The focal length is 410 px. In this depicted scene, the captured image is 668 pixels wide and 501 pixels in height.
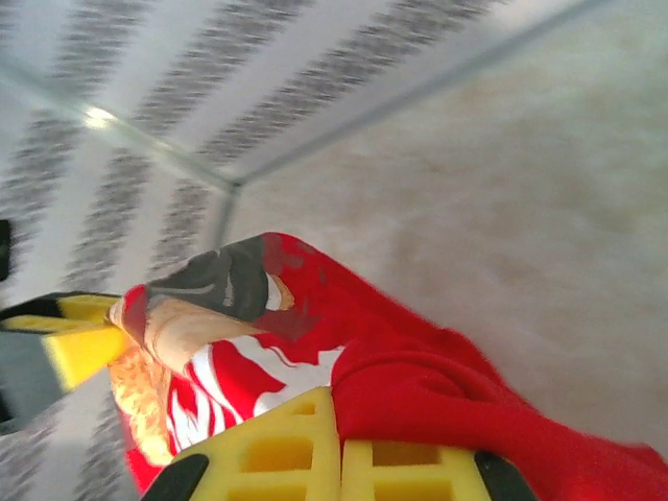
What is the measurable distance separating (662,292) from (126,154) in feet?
2.810

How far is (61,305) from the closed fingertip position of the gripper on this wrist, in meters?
0.258

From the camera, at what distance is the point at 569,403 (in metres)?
0.294

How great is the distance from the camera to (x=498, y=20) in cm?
45.7

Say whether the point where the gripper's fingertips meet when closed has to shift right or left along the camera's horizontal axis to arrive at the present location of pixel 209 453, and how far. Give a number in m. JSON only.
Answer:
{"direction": "left", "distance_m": 0.020}

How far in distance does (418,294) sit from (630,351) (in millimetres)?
192

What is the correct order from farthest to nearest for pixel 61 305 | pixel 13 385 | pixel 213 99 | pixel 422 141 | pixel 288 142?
pixel 288 142 > pixel 213 99 > pixel 422 141 > pixel 61 305 > pixel 13 385

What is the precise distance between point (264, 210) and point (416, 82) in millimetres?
347

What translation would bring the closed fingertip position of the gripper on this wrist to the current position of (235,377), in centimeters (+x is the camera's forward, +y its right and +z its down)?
(2.9, -3.0, 0.1)

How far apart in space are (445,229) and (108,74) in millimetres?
610

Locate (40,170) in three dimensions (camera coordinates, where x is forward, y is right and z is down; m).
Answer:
(0.707, -0.512, -0.147)

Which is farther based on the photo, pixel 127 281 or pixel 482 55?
pixel 127 281

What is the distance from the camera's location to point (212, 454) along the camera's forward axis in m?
0.064

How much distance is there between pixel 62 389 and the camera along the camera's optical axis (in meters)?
0.223

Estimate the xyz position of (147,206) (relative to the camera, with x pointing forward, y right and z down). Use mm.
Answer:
(825, -376, -98)

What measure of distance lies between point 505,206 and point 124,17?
0.555 meters

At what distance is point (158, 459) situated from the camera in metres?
0.200

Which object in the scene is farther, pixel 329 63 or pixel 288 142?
pixel 288 142

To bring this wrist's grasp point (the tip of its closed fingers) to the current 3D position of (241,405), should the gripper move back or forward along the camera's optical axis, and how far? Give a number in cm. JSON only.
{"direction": "forward", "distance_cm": 2.3}

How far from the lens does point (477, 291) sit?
380mm

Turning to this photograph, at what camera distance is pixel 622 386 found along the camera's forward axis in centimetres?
27.5

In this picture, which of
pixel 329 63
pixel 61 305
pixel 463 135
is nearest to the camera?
pixel 61 305

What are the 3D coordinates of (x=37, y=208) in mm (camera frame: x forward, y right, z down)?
(698, -511, -80)

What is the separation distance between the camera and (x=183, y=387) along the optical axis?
16.5cm

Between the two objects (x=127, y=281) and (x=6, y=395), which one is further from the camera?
(x=127, y=281)

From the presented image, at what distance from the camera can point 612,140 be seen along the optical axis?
13.22 inches

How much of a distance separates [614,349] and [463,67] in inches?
14.53
